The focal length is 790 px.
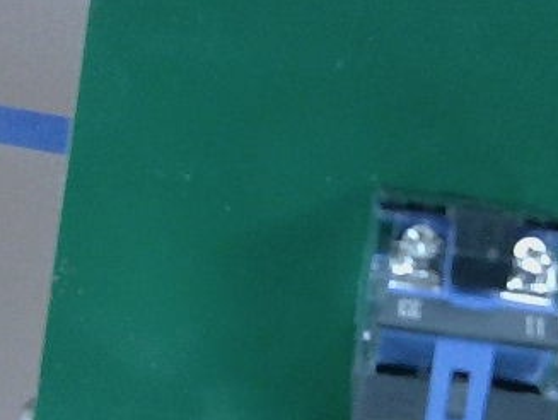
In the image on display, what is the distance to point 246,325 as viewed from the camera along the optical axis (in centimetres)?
14.2

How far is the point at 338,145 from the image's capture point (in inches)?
5.36

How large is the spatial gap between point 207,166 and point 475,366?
0.190ft

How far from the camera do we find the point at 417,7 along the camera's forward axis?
0.132 meters

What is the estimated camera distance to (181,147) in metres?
0.139

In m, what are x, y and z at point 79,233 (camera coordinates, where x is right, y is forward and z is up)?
(-0.035, 0.143, -0.004)

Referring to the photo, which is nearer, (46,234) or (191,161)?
(191,161)

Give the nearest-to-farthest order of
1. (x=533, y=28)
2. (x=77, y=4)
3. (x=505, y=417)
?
(x=505, y=417) → (x=533, y=28) → (x=77, y=4)

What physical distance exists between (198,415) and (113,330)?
2.2 centimetres

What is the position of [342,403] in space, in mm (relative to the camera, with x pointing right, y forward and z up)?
(11, 141, -35)

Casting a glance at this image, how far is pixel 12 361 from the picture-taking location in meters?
0.225

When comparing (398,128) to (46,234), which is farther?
(46,234)

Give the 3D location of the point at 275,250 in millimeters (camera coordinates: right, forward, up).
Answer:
(-1, 140, -7)

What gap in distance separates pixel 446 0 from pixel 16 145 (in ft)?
0.429

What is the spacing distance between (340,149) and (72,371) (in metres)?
0.063

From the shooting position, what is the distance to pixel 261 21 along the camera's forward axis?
0.135m

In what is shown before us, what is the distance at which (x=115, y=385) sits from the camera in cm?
14.6

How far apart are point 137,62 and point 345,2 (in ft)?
0.120

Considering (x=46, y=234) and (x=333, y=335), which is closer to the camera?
(x=333, y=335)

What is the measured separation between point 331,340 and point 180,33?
0.059 m

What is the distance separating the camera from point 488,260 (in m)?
0.111

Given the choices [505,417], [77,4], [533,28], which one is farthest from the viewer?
[77,4]

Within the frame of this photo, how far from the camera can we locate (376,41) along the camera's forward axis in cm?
13.3
